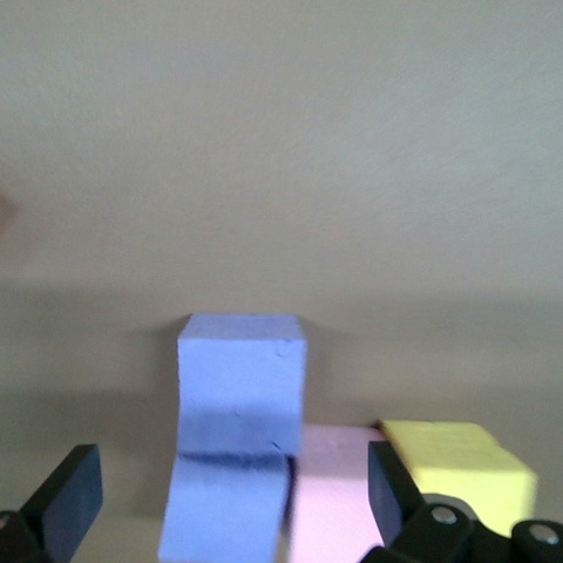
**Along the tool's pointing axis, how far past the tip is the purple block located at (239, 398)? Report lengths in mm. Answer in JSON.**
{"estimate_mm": 57}

